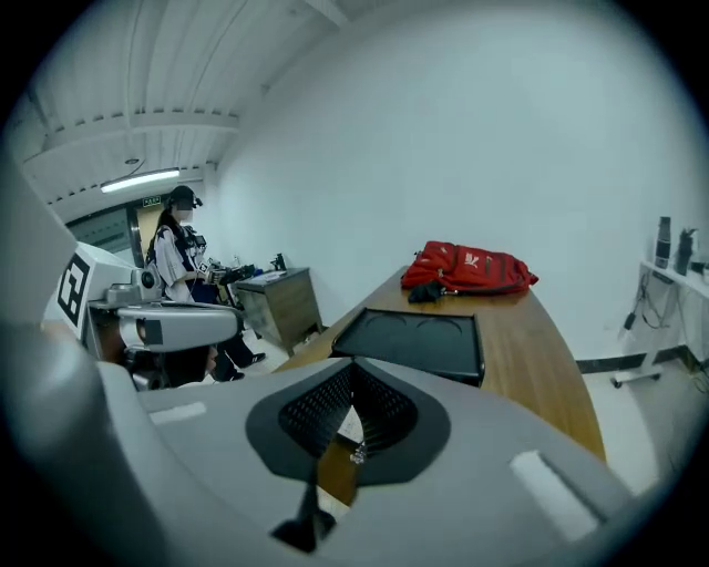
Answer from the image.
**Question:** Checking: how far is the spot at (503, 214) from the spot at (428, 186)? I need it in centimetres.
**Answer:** It's about 40.1 centimetres.

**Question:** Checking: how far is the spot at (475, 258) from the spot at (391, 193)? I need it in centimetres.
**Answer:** It's about 58.9 centimetres.

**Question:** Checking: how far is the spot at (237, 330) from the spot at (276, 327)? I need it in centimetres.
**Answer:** It's about 136.4 centimetres.

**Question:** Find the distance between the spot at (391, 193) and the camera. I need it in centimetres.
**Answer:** Depth: 88.7 centimetres.

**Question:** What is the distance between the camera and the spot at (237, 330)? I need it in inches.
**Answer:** Somewhere near 4.7 inches.

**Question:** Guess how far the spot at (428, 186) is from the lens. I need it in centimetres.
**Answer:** That's 76.9 centimetres.

